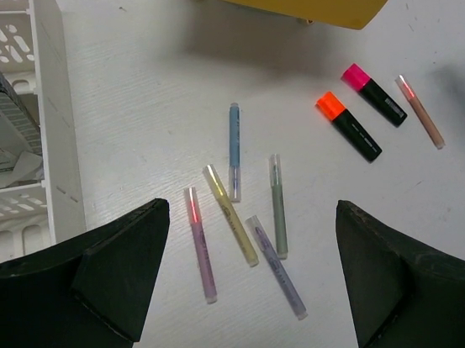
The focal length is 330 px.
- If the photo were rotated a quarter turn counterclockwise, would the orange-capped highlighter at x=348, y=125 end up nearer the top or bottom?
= top
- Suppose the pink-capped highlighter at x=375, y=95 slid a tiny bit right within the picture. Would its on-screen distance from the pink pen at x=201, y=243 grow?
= yes
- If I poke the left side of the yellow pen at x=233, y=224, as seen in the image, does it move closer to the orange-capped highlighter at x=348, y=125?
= yes
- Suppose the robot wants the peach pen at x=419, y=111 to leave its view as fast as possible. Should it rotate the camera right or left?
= left
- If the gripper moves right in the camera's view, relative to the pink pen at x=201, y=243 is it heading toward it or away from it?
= away from it
